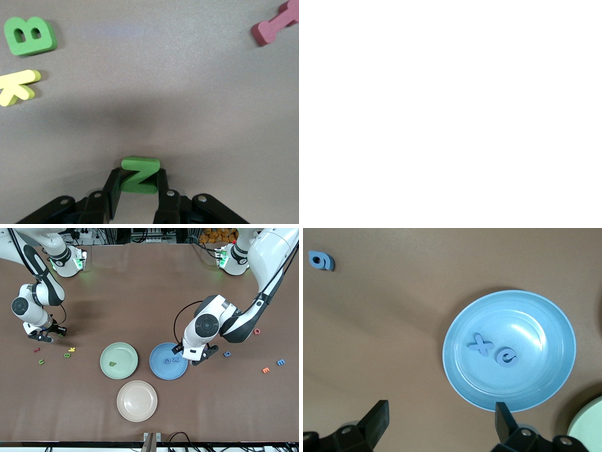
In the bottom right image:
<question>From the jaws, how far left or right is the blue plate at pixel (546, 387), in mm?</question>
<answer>159 mm to the right.</answer>
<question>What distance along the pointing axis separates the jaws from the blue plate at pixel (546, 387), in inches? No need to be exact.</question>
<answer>5 in.</answer>
